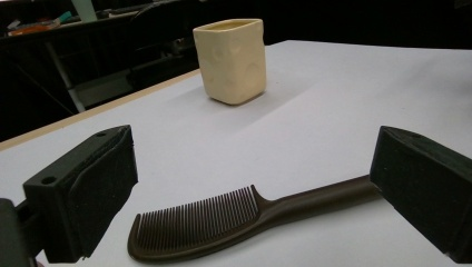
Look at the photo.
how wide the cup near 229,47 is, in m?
roughly 0.100 m
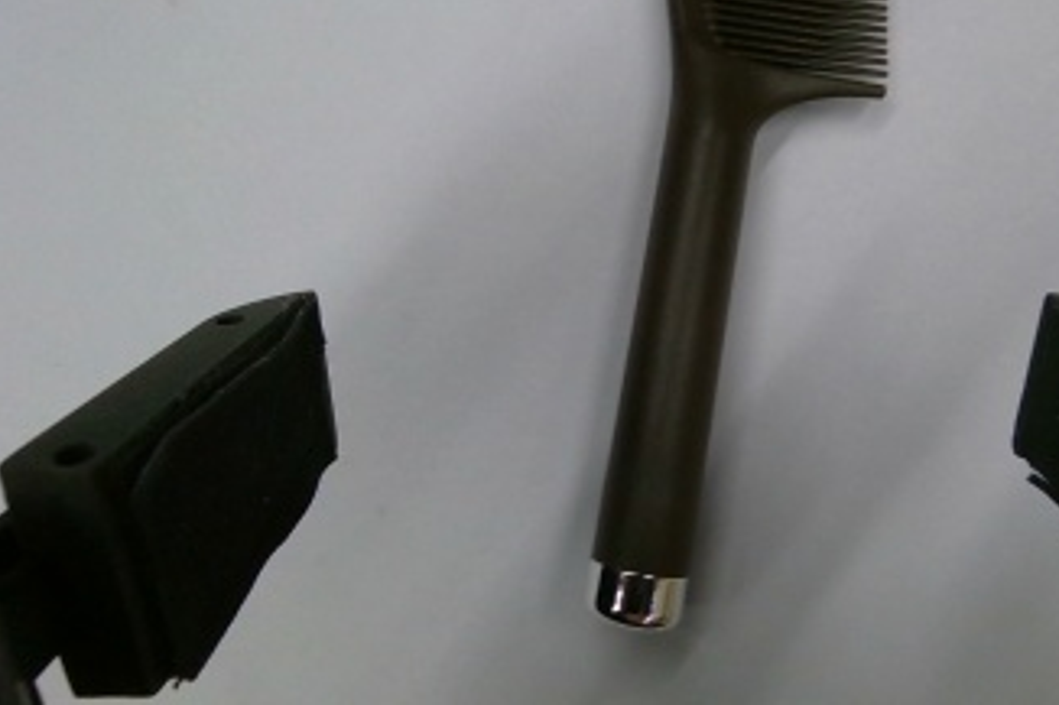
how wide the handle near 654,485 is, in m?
roughly 0.017 m
